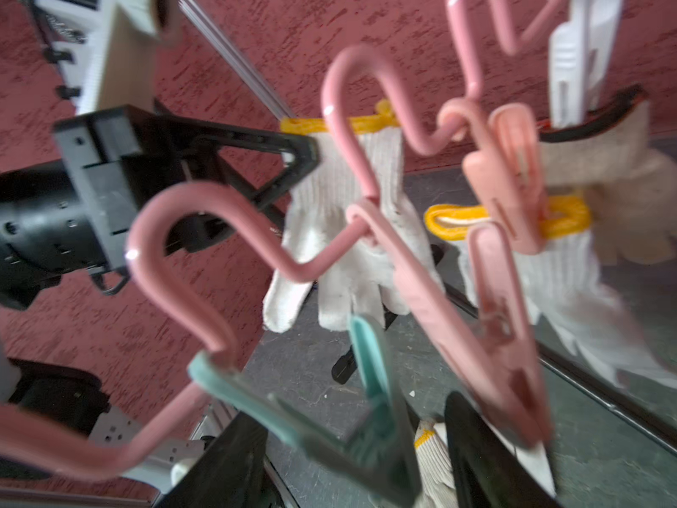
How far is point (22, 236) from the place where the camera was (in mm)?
147

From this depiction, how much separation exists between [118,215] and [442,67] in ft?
1.881

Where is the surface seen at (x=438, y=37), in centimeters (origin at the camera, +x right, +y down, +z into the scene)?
(17.3, -34.9, 47.6)

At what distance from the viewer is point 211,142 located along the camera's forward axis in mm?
157

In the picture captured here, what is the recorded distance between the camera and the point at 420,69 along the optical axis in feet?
1.771

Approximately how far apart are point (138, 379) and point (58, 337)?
0.186 metres

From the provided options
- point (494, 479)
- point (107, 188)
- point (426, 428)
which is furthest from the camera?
point (426, 428)

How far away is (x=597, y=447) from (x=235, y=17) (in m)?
0.962

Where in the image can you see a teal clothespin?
(375, 396)

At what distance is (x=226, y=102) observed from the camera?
793 mm

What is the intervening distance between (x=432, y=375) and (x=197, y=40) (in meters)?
0.901

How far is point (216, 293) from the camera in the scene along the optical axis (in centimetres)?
82.6

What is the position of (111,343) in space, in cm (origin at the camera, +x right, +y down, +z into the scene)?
(-52.4, 19.3, 69.6)

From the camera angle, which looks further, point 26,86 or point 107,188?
point 26,86

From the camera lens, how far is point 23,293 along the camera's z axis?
16.7 centimetres

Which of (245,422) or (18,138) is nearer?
(245,422)

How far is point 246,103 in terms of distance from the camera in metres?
0.823

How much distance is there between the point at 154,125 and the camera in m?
0.141
